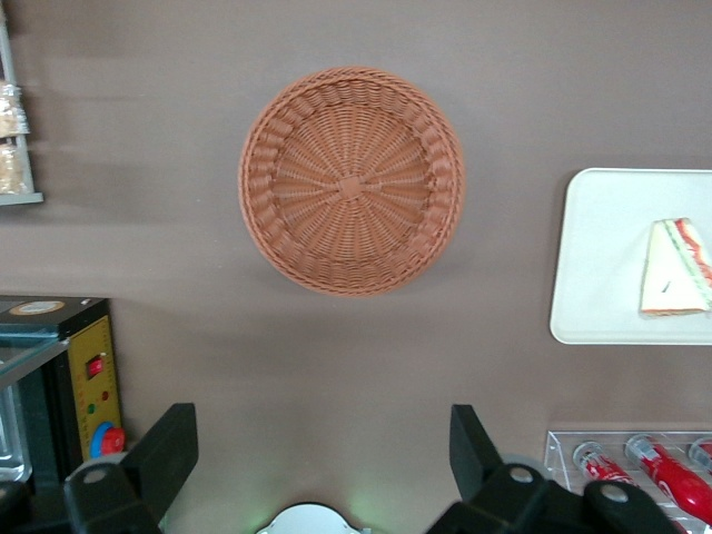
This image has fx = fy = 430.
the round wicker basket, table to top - 0.06 m
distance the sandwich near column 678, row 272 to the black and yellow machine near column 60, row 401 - 0.85 m
